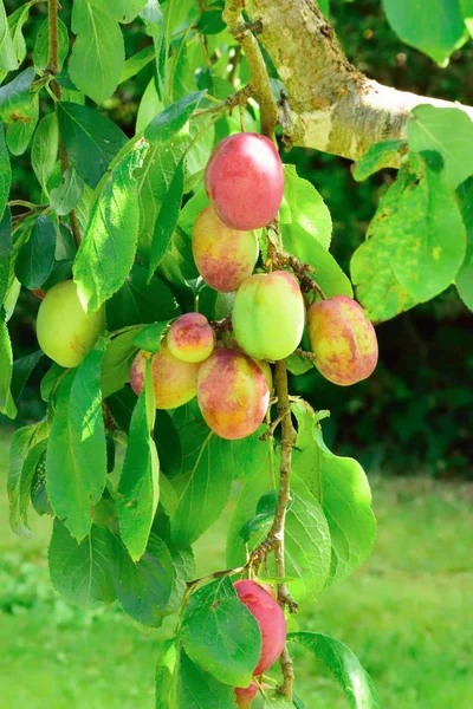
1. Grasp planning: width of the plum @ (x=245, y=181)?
I'd put it at 39 millimetres.
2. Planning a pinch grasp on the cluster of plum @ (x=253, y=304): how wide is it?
I'd estimate 114 millimetres.
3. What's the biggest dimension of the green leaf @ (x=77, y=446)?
I'd guess 105 millimetres.
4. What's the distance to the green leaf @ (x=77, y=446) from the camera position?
The camera is 820 millimetres from the green leaf @ (x=77, y=446).
